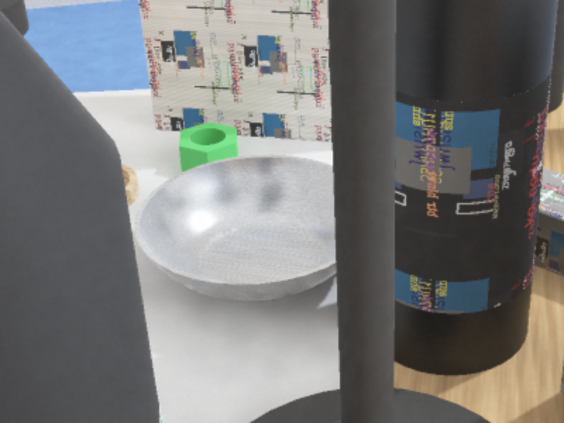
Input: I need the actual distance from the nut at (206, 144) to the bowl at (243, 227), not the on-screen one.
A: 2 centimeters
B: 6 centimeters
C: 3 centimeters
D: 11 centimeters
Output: D
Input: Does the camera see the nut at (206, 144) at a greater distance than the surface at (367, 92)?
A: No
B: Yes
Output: B
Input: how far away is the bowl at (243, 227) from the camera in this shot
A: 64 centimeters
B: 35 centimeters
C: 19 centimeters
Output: A
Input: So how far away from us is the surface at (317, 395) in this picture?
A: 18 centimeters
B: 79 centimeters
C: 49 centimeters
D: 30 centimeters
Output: C
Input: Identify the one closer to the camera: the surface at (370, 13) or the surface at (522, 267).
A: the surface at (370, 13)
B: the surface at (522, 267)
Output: A
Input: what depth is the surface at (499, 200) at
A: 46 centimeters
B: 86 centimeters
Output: A
